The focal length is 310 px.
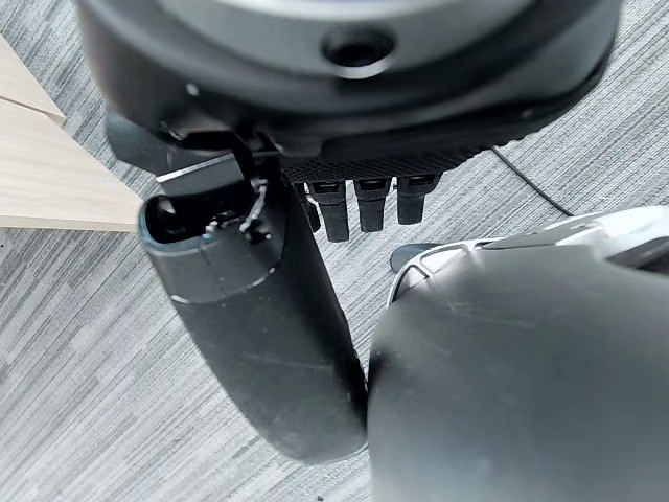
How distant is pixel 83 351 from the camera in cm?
77.6

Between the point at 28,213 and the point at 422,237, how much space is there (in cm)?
58.9

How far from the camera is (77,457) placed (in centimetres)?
80.6

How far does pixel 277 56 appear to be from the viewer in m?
0.043

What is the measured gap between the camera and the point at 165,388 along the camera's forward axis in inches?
28.42

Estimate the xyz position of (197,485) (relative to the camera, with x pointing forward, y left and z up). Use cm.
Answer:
(72.1, 31.6, -52.0)

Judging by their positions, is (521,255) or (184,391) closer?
(521,255)

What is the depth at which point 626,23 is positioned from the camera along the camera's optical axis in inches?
18.99

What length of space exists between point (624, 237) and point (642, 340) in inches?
2.60

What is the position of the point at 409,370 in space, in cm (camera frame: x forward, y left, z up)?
(8.9, -2.1, -3.1)

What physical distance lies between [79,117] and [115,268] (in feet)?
1.169

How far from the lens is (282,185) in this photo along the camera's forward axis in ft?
0.222

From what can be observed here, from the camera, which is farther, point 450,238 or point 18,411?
point 18,411

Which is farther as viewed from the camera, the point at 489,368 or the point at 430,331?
the point at 430,331

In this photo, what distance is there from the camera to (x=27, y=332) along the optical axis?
0.817 metres

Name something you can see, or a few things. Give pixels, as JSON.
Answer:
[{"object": "cabinet door", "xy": [47, 177]}]

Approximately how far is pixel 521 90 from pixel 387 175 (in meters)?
0.038

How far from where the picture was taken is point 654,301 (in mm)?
71
